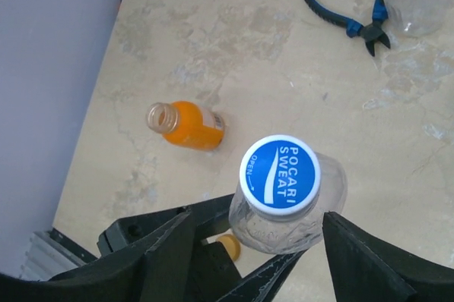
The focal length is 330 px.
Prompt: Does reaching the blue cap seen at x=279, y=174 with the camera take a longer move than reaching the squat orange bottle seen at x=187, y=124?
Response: No

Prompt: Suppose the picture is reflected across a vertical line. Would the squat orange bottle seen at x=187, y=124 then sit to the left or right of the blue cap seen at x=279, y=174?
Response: Right

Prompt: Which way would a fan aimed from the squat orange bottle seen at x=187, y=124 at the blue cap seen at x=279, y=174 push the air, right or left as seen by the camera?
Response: Right

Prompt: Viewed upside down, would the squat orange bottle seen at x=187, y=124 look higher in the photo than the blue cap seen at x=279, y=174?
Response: No

